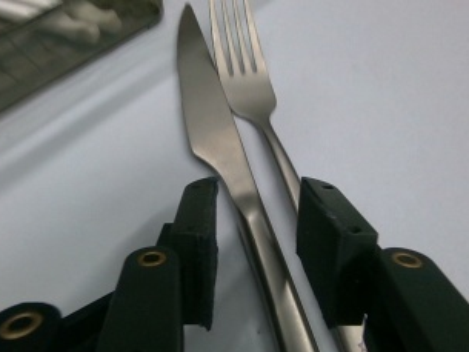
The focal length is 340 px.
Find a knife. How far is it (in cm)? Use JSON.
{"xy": [214, 139], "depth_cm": 14.2}
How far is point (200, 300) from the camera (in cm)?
7.8
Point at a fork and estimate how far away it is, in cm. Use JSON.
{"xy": [243, 74], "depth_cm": 16.0}
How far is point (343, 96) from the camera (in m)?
0.160
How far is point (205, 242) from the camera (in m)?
0.075
